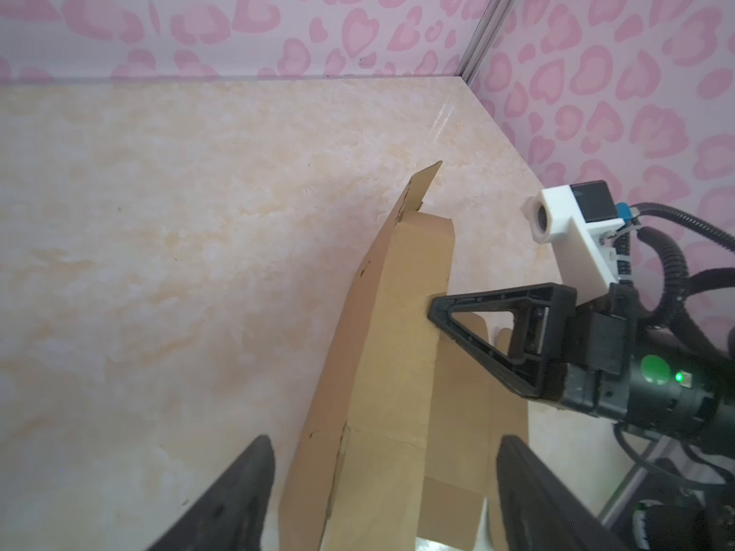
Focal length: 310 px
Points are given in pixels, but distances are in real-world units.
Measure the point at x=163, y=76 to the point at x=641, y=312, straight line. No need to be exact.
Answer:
Approx. 24 in
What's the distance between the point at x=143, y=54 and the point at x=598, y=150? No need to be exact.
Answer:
Approx. 29 in
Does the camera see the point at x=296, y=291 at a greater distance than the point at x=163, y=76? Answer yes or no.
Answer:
No
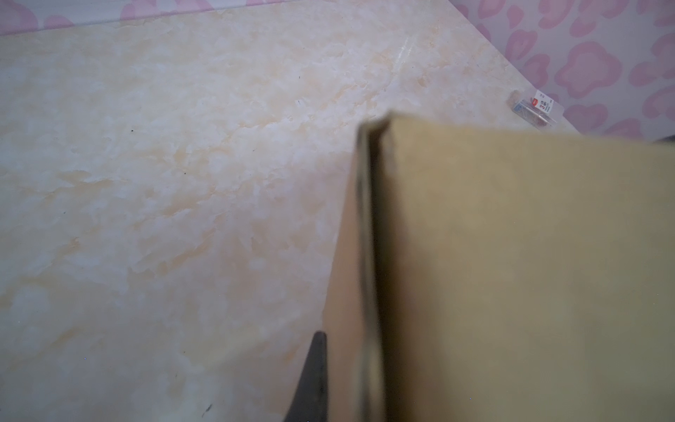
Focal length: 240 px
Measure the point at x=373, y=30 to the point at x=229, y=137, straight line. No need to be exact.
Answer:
Approx. 13 in
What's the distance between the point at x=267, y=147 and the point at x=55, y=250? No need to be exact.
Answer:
Approx. 9 in
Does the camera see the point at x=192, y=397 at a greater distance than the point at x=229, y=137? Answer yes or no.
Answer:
No
